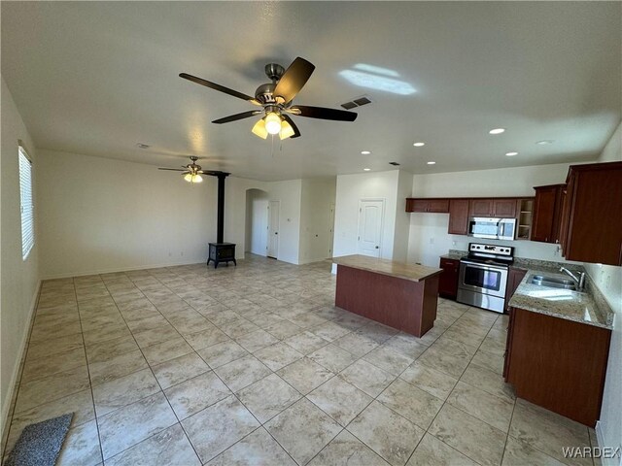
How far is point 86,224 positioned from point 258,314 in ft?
16.1

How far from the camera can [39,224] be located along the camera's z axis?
5230 millimetres

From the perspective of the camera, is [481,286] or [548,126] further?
[481,286]

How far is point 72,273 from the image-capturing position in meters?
5.71

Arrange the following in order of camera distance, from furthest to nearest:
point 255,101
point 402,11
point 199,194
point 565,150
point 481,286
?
1. point 199,194
2. point 481,286
3. point 565,150
4. point 255,101
5. point 402,11

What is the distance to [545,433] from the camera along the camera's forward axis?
6.66 feet

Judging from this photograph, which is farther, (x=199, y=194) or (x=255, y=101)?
(x=199, y=194)

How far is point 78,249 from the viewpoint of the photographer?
573cm

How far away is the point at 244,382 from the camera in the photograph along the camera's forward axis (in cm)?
248

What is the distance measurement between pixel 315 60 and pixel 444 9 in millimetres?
847

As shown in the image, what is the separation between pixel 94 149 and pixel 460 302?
7.95 meters

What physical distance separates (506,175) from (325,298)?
174 inches

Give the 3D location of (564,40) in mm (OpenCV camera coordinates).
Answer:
(1516, -1155, 1495)

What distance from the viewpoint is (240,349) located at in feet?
10.0

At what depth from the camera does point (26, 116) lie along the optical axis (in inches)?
128

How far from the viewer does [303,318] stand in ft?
13.1

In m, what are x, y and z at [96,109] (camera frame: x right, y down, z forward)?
(-2.50, -1.45, 2.92)

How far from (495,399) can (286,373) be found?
204 centimetres

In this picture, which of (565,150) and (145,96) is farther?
(565,150)

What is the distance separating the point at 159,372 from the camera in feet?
8.45

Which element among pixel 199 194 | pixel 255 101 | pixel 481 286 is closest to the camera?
pixel 255 101

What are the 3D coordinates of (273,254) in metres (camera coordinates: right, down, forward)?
(-1.38, 0.81, 9.23)

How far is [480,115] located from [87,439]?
440 centimetres
